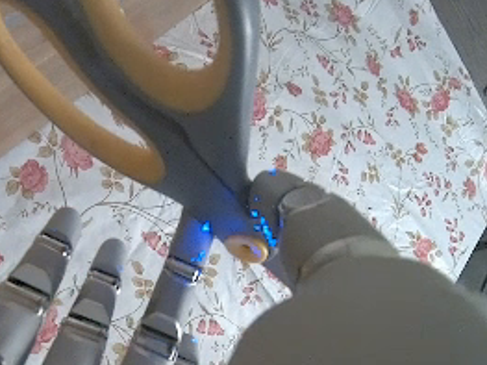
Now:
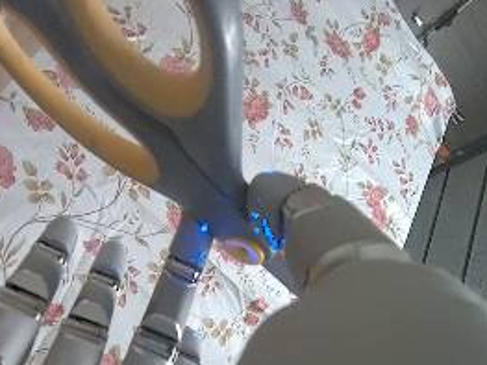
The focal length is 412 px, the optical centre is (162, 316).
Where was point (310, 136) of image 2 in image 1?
[367, 178]
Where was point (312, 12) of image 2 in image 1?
[385, 65]
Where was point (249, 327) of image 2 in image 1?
hidden
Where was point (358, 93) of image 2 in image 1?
[420, 148]
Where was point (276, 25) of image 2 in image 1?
[350, 71]
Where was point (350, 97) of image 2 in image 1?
[412, 150]
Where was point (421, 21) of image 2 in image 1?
out of view
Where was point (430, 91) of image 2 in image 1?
out of view
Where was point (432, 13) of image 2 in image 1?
out of view
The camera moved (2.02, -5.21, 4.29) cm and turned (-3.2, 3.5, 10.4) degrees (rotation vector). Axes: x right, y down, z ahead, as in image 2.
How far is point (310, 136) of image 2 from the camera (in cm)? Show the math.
In image 1: (367, 178)
Lens distortion: small, but non-square pixels can throw off triangulation
Estimated depth ≈ 89.5 cm
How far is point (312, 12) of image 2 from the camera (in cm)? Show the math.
In image 1: (385, 65)
Lens distortion: small, but non-square pixels can throw off triangulation
Estimated depth ≈ 93.8 cm
